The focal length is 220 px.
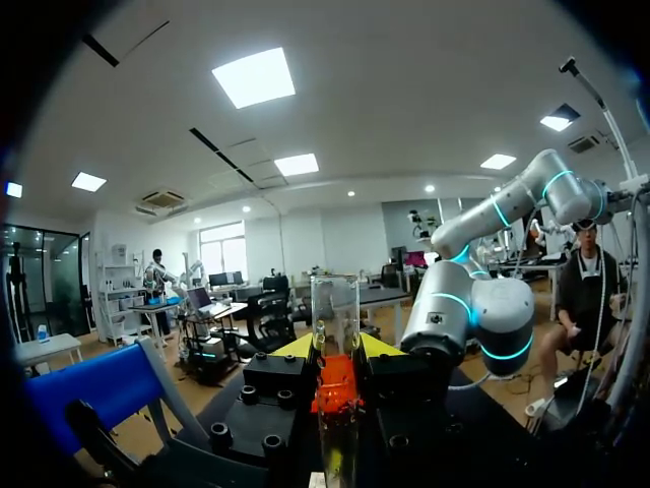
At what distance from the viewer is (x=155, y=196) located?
8.920 feet

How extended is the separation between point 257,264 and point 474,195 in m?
6.16

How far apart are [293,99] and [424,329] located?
2146 millimetres

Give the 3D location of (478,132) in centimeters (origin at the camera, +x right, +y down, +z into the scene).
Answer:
(200.6, -171.2, 216.9)

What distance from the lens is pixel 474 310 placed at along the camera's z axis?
26.9 cm

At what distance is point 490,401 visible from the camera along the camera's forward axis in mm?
298

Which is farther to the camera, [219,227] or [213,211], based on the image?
[219,227]

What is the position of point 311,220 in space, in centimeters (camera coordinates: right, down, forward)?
(-58.6, -83.0, 512.3)

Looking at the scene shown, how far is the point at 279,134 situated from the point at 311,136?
0.39m

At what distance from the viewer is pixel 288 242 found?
5.06m

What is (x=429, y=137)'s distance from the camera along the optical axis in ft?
8.15

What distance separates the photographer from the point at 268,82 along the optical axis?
128.6 cm

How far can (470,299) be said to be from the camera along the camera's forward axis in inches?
11.14

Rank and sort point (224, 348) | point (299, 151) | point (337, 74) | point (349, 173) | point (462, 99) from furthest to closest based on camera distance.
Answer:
point (349, 173)
point (299, 151)
point (224, 348)
point (462, 99)
point (337, 74)

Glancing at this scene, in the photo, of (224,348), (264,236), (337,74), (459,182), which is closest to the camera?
(337,74)

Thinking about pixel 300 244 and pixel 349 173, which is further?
pixel 300 244

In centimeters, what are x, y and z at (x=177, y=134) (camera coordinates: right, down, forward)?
(-170.3, -129.0, 157.5)

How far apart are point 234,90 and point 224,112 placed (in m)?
0.36

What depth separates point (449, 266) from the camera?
0.34m

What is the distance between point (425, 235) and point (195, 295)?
2.52 m

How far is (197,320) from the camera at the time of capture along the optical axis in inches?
59.97

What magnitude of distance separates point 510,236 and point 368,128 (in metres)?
4.04

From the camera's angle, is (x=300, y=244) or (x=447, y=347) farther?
(x=300, y=244)
